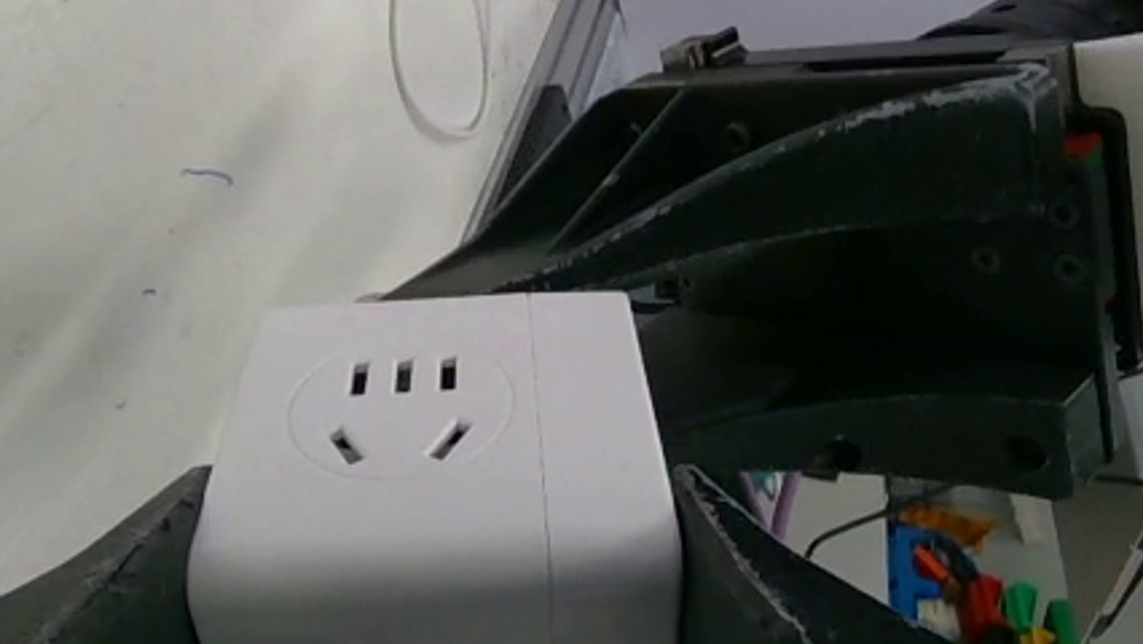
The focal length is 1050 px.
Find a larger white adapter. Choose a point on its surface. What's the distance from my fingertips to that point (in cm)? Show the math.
Where the fingertips would meet: pixel (450, 474), depth ≈ 14.8 cm
Larger white adapter: pixel (433, 580), depth ≈ 12.0 cm
Forward = object depth - fingertip depth = 12.0 - 14.8 = -2.8 cm
Right of the fingertips ≈ 0.0 cm
Down from the fingertips ≈ 0.8 cm
Total distance = √(forward² + right² + down²) = √((-2.8)² + 0.0² + 0.8²) = 2.9 cm
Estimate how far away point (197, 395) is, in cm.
29.6
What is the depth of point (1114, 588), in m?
0.769
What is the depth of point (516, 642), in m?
0.123
